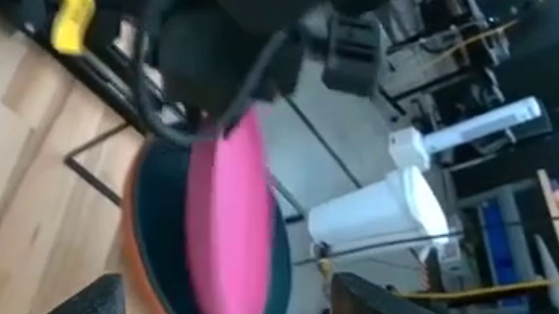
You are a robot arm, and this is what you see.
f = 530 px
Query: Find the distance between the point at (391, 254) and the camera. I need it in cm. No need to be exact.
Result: 338 cm
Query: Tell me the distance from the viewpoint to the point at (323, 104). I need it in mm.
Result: 3473 mm
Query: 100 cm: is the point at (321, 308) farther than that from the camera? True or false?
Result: true
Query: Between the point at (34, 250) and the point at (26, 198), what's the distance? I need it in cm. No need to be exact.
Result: 5 cm
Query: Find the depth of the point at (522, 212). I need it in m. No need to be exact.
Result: 4.05 m
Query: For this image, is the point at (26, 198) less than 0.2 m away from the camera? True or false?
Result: false
